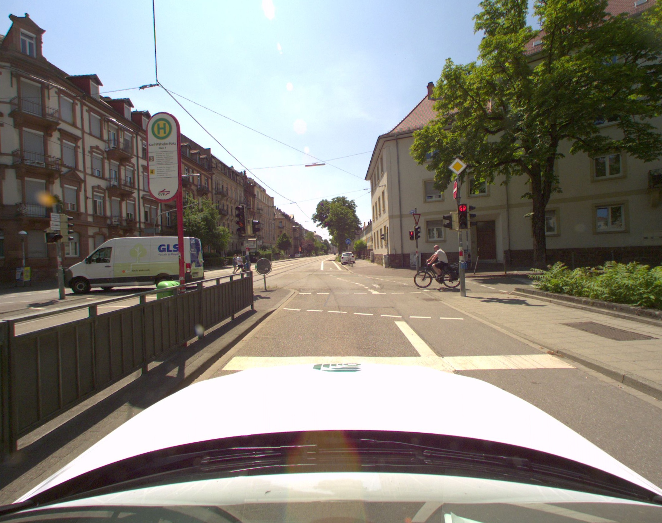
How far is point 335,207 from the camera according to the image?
169 ft

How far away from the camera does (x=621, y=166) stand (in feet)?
53.5

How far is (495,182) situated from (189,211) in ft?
112

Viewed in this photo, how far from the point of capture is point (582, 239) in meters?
17.4

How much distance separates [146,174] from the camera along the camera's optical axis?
14.8 feet

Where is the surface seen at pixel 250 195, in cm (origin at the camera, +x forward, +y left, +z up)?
(7274, 1996, 1636)

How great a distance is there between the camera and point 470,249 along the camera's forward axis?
61.4 ft

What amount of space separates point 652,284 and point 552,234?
49.1ft

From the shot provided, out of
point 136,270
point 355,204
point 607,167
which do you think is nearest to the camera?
point 136,270

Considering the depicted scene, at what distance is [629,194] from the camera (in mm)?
16045

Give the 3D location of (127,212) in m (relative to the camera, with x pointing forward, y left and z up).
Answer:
(30.86, 21.44, 5.08)

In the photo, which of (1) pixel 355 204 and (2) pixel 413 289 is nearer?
(2) pixel 413 289

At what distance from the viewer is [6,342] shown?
574cm

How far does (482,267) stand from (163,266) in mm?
18350

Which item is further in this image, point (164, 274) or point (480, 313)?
point (164, 274)

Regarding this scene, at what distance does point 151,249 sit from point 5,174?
55.8 ft

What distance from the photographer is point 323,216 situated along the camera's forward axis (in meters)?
61.3

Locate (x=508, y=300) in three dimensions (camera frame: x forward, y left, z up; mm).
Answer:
(8432, -5122, -1109)

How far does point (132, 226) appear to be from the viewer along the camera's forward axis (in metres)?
29.9

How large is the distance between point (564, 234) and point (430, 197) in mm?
10190

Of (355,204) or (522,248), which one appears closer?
(522,248)

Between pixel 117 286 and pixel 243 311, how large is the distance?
9957 mm

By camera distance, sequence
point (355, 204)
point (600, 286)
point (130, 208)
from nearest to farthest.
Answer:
point (600, 286), point (130, 208), point (355, 204)
